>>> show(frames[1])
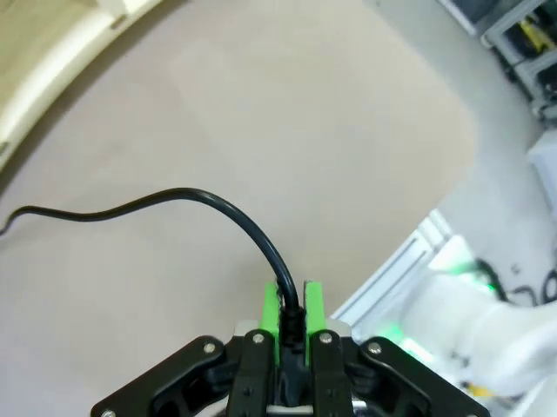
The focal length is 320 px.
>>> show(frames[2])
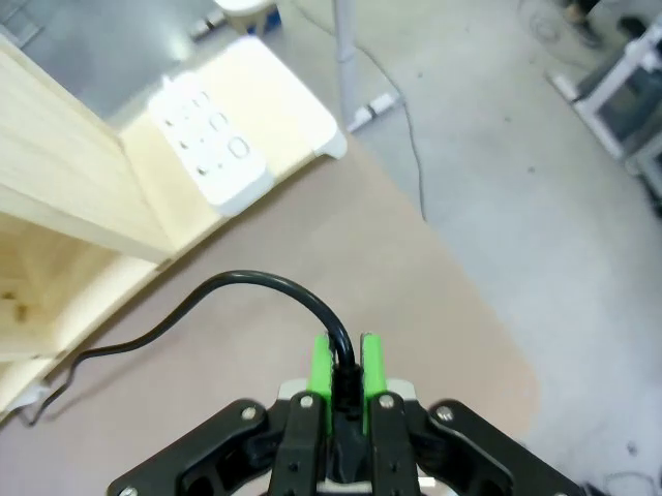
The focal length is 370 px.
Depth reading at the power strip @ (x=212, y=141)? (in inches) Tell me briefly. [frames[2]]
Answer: Maybe 14.3 inches.
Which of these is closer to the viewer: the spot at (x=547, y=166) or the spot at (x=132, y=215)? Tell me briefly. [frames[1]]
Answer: It's the spot at (x=132, y=215).
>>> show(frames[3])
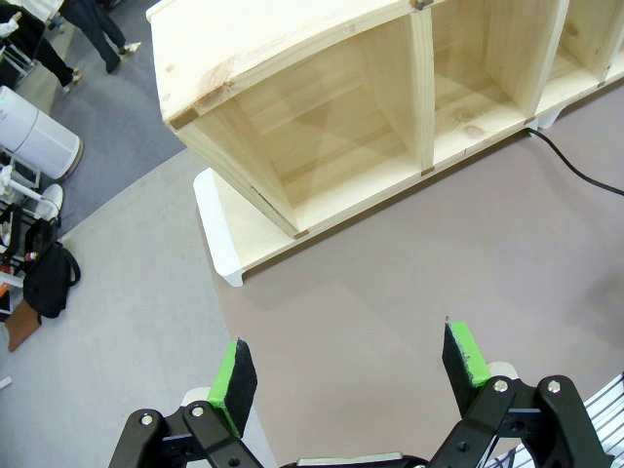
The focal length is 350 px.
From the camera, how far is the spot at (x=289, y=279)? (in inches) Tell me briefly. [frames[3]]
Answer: Roughly 20.8 inches.
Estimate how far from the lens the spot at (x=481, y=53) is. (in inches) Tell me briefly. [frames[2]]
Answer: The camera is 57.5 inches from the spot at (x=481, y=53).
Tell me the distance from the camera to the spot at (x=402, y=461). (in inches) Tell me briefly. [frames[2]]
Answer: About 3.1 inches.
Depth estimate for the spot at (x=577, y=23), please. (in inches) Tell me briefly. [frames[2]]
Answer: It's roughly 59.0 inches from the lens.
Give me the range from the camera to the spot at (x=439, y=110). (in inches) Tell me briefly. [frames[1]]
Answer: Approximately 13.8 inches.
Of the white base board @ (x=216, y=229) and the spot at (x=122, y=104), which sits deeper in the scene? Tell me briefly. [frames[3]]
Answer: The spot at (x=122, y=104) lies farther out.
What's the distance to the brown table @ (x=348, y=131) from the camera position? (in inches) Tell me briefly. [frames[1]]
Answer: Estimated at 13.4 inches.
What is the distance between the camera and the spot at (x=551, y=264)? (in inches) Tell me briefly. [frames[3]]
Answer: Somewhere near 16.6 inches.
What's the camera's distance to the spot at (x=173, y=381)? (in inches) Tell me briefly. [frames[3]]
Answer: About 55.2 inches from the camera.
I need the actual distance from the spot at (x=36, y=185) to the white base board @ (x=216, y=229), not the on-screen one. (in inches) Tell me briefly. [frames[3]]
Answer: Straight line: 101.1 inches.
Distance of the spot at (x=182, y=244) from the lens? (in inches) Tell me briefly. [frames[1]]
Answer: Approximately 12.8 inches.
